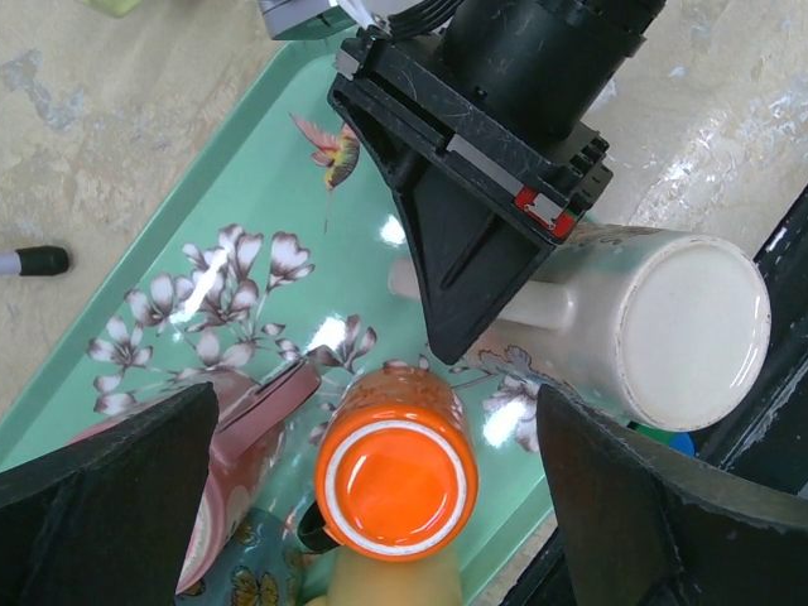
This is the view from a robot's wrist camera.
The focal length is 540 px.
From the camera's view, which side of the pink mug near <245, 442> should you push, right or left, to slide it away from the orange mug near <390, 510>?
=> right
Suppose a robot labels objects in order along a horizontal pass, and the pink mug near <245, 442> gets a later label than the orange mug near <390, 510>. Did it start at the left or right?
=> right
